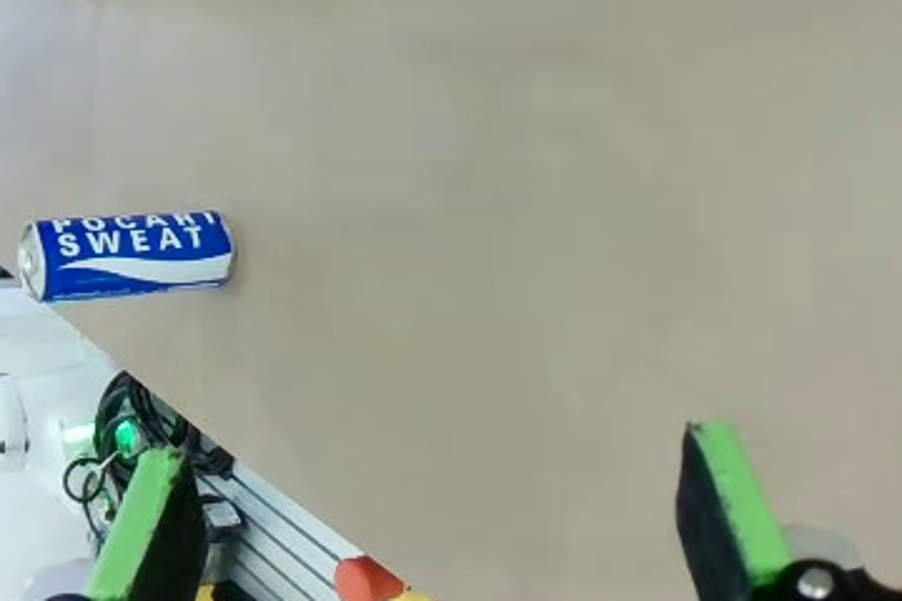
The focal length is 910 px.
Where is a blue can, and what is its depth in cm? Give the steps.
Pixel: (126, 256)
Edges: (18, 262), (233, 251)
Apparent span = sqrt((233 - 18)**2 + (262 - 251)**2) = 215 px
True span ~ 12.8 cm
Distance from the camera = focal length * true span / apparent span = 910 * 12.8 / 215 = 54.2 cm
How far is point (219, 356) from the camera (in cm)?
57.6
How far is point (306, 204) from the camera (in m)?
0.497
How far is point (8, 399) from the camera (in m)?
0.858
